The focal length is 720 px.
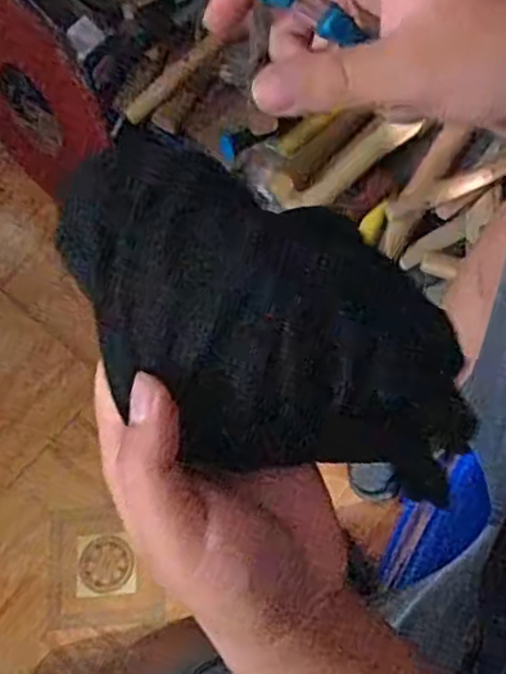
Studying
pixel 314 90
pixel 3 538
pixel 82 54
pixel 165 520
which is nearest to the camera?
pixel 165 520

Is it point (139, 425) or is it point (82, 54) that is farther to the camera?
point (82, 54)

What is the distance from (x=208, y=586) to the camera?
251mm

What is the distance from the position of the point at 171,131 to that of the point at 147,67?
0.094 meters

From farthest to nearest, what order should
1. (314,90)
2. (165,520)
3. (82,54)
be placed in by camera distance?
(82,54) → (314,90) → (165,520)

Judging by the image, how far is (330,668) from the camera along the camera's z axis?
0.277m

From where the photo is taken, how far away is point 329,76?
0.279 meters

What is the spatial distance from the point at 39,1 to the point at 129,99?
0.189m

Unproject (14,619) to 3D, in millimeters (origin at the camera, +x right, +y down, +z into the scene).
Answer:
(-354, 424, 1090)

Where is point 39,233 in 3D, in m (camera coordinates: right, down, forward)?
(-0.387, -0.187, 1.363)

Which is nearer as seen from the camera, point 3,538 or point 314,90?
point 314,90

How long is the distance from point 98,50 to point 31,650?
86.5cm

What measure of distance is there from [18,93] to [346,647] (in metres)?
1.079

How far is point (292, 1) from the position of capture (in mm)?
291

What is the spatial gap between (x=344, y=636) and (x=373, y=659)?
18 millimetres

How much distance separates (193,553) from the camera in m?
0.248

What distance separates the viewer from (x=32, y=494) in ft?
3.797

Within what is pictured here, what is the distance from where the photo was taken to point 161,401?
0.252 m

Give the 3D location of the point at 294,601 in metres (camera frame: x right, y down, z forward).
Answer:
(0.017, 0.104, 0.277)

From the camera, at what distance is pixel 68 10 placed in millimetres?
1079

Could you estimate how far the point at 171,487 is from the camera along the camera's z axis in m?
0.250

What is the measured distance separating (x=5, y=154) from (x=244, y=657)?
1.277m

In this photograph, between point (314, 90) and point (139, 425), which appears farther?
point (314, 90)
